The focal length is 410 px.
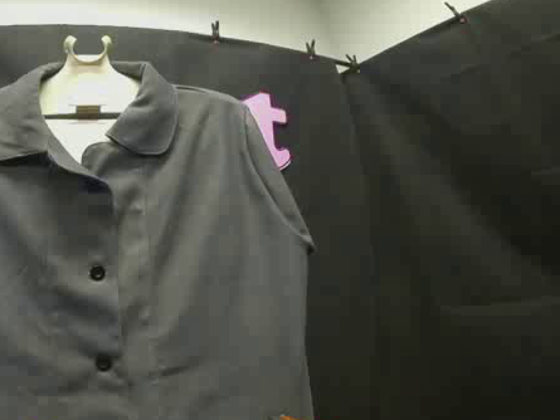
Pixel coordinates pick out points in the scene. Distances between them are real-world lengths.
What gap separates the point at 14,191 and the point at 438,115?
126.0 centimetres

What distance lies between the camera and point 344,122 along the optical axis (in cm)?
150.7

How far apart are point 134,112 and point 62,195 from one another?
5.29 inches

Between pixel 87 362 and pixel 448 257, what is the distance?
1139 mm

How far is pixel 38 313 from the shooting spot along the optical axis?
312 mm

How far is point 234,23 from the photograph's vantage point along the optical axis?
166.6cm

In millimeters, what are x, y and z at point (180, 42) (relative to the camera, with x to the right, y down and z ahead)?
(-295, -663, 1270)

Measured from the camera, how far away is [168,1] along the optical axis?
152.2 cm

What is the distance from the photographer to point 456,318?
1.16 metres

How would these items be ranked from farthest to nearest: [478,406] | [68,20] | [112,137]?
[68,20], [478,406], [112,137]

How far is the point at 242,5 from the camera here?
5.719 ft

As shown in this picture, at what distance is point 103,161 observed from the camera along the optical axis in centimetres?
38.5

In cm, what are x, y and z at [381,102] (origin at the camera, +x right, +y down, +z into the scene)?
(39.0, -45.2, 144.9)

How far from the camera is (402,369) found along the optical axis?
4.118 ft

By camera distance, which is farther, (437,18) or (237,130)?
(437,18)

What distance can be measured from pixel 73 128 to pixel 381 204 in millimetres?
1173

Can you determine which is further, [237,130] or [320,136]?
[320,136]

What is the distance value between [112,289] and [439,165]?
3.808ft

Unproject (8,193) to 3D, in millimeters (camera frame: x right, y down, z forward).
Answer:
(-256, -26, 334)

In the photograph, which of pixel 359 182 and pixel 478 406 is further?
pixel 359 182

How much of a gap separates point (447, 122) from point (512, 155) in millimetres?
258

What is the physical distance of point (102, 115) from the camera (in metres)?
0.42

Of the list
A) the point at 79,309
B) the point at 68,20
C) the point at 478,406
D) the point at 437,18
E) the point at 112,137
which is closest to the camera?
the point at 79,309
